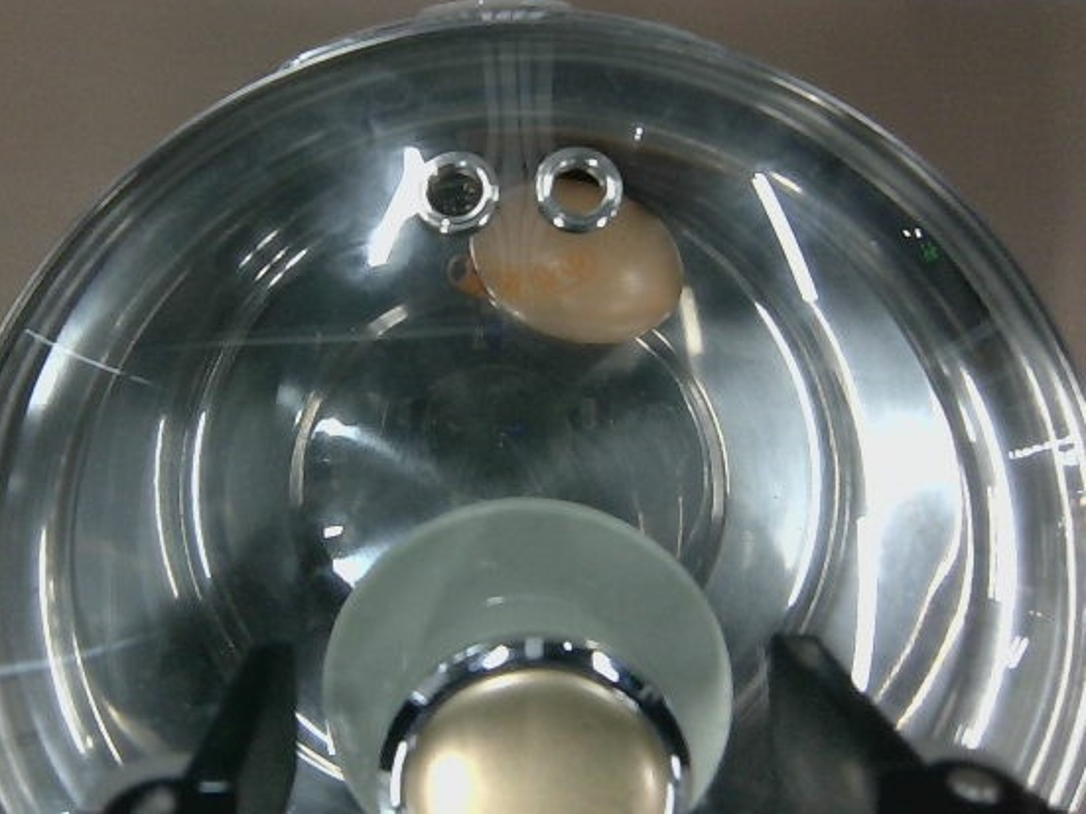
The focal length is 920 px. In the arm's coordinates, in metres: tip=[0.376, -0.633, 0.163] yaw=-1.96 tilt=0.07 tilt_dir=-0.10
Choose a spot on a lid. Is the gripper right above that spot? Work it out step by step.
Lid: at (290, 351)
Where the gripper would land: (526, 671)
Error right in the picture ~ -0.063 m
Error up in the picture ~ 0.051 m
Picture right, in the arm's axes = (cos(yaw), sin(yaw)) = (cos(-1.96), sin(-1.96)) = (-0.379, -0.925)
Picture up, in the arm's axes = (-sin(yaw), cos(yaw)) = (0.925, -0.379)
Move = error right * picture right + error up * picture up = -0.063 * (-0.379, -0.925) + 0.051 * (0.925, -0.379) = (0.071, 0.039) m
New position = tip + move = (0.376, -0.633) + (0.071, 0.039) = (0.447, -0.594) m
Distance to move = sqrt(0.071**2 + 0.039**2) = 0.081 m
Lined up (within 0.02 m)? 0.081 >= 0.02, so no
